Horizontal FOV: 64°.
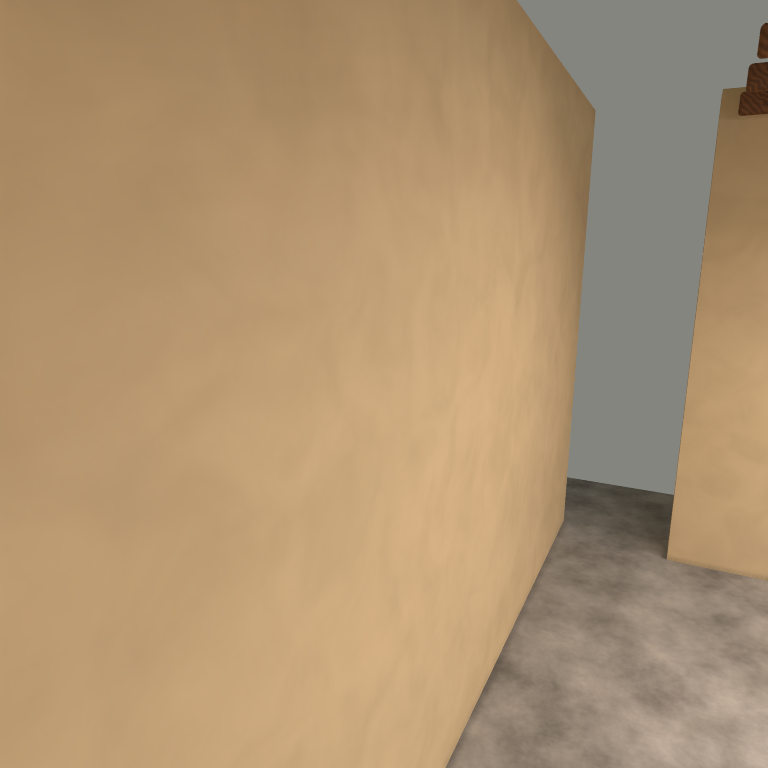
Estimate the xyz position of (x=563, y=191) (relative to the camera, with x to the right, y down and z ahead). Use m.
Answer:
(1.150, -1.233, 3.936)

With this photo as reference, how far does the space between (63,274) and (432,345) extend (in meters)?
1.437

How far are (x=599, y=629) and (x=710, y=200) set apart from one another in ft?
9.715

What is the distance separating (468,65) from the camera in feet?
7.175

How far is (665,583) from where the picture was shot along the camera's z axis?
445.9 cm

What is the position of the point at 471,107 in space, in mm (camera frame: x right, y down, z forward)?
(322, -1016, 2259)

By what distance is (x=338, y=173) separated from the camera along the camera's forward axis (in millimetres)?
1482

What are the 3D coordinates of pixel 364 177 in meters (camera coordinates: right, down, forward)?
(-0.051, -0.537, 1.598)

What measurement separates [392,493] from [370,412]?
13.57 inches

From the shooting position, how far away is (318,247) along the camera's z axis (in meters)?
1.437

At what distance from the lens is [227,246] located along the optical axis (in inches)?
45.52

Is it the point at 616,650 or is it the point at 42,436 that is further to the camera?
the point at 616,650

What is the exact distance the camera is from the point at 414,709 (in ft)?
7.837

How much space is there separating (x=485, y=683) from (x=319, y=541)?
234.0 centimetres

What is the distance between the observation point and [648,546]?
5009 mm

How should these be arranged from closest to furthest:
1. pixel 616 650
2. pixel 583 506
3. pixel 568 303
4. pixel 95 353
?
pixel 95 353, pixel 616 650, pixel 568 303, pixel 583 506

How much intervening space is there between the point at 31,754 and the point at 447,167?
6.271 feet

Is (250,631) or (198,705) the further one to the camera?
(250,631)

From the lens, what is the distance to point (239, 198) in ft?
3.846

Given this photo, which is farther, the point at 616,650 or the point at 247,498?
the point at 616,650

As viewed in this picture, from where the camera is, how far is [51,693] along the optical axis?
35.96 inches

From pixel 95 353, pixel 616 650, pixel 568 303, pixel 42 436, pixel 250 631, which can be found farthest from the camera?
pixel 568 303

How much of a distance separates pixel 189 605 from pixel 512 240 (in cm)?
232.9
